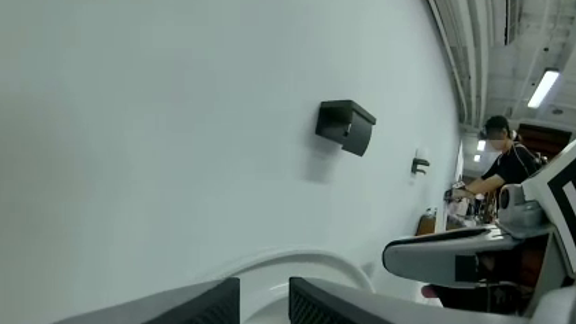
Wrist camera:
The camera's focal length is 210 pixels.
Camera-to-black paper holder located at (344,124) range? roughly 52.2 cm
Set the gripper width for the black paper holder located at (344,124): how wide is it? roughly 11.7 cm
